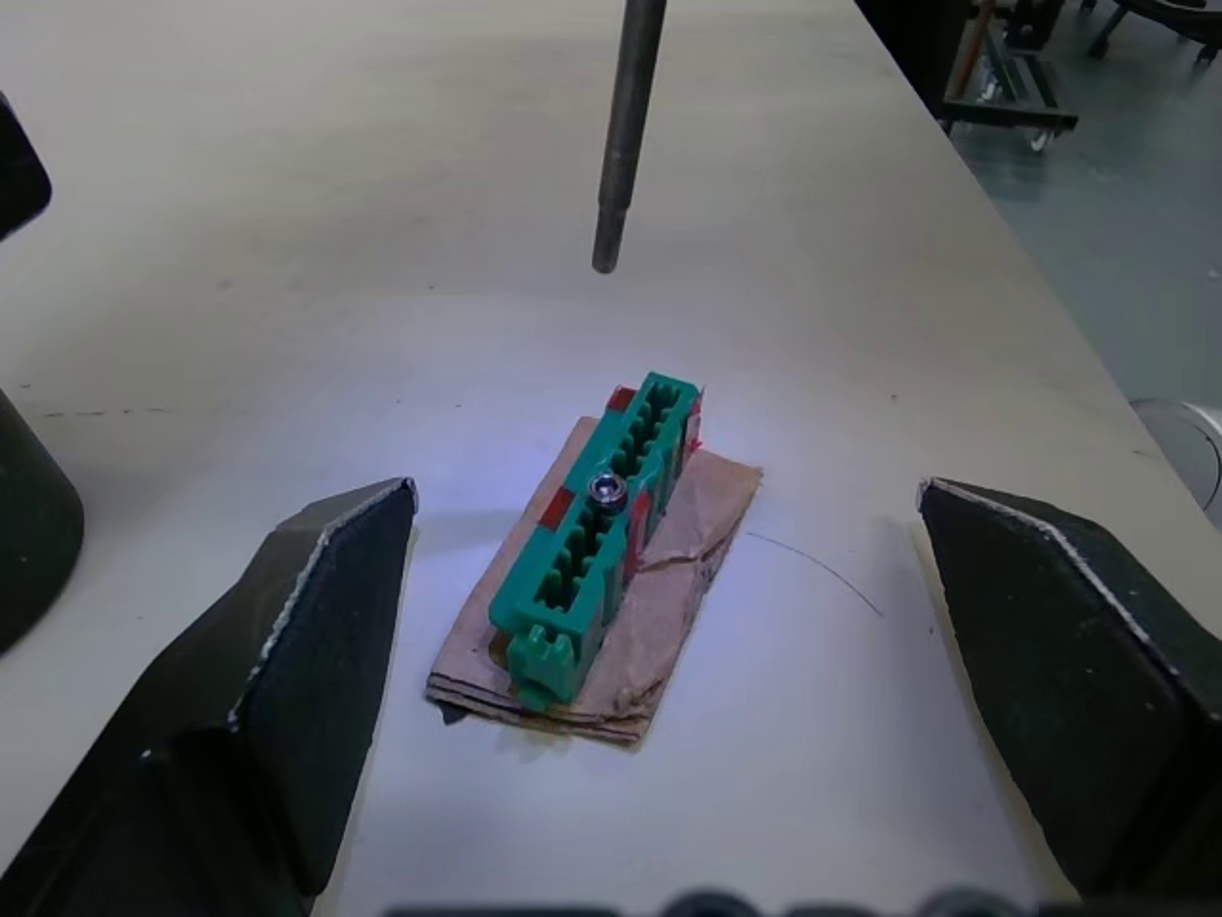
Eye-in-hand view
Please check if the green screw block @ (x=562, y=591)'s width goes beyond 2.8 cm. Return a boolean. False
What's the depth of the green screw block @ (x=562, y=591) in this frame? 9.0 cm
